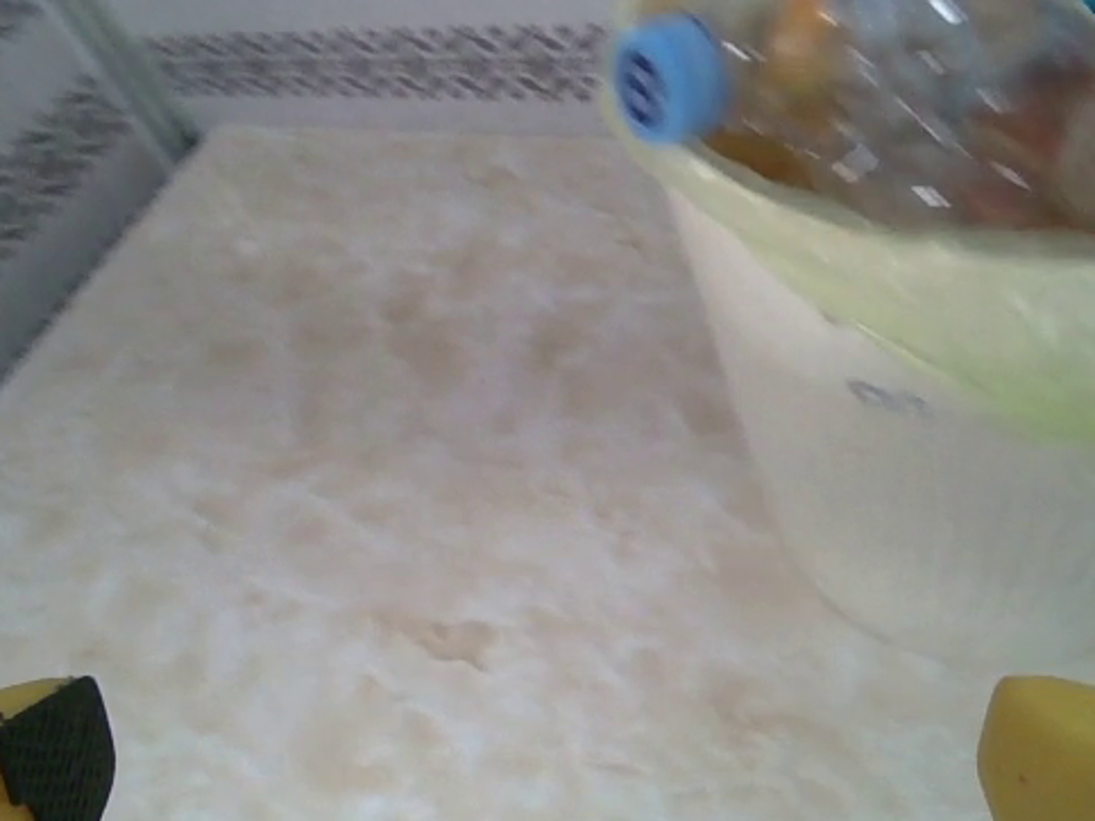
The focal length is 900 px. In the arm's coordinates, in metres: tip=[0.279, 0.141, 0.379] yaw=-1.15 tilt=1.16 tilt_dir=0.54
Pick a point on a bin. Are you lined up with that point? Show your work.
Bin: at (1005, 438)
Where the gripper would land if lowered straight down: below the picture
Error right in the picture: about 0.095 m
Error up in the picture: about 0.114 m
Picture right, in the arm's axes = (cos(yaw), sin(yaw)) = (cos(-1.15), sin(-1.15)) = (0.408, -0.913)
Picture up, in the arm's axes = (-sin(yaw), cos(yaw)) = (0.913, 0.408)
Move = error right * picture right + error up * picture up = 0.095 * (0.408, -0.913) + 0.114 * (0.913, 0.408) = (0.143, -0.040) m
New position = tip + move = (0.279, 0.141) + (0.143, -0.040) = (0.422, 0.101) m
Distance to move = sqrt(0.143^2 + (-0.040)^2) = 0.148 m
Lined up (within 0.02 m)? 0.148 >= 0.02, so no
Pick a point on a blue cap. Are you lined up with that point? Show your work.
Blue cap: at (672, 80)
Where the gripper would land if lowered straight down: below the picture
Error right in the picture: about 0.024 m
Error up in the picture: about 0.171 m
Picture right, in the arm's axes = (cos(yaw), sin(yaw)) = (cos(-1.15), sin(-1.15)) = (0.408, -0.913)
Picture up, in the arm's axes = (-sin(yaw), cos(yaw)) = (0.913, 0.408)
Move = error right * picture right + error up * picture up = 0.024 * (0.408, -0.913) + 0.171 * (0.913, 0.408) = (0.166, 0.048) m
New position = tip + move = (0.279, 0.141) + (0.166, 0.048) = (0.445, 0.189) m
Distance to move = sqrt(0.166^2 + 0.048^2) = 0.173 m
Lined up (within 0.02 m)? 0.173 >= 0.02, so no
